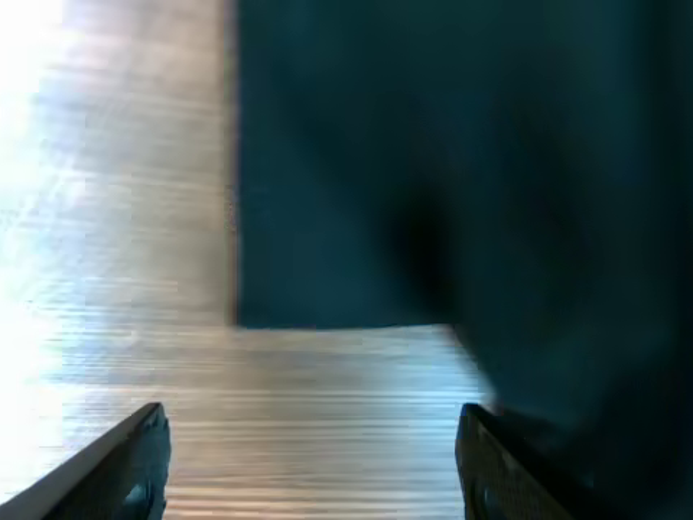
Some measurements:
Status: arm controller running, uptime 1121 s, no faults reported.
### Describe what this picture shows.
A blurry close-up shows a dark teal cloth lying on a shiny surface with a wood-like grain, with two black gripper fingers at the bottom edge.

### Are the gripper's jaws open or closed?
Open

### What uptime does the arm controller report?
1121 s

### What's the camera depth reading for the cloth at (504, 189) in m? Format: JSON
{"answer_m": 0.154}

### Checking: how far is pixel (396, 494) from my camera right now in m? Format: JSON
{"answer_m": 0.189}

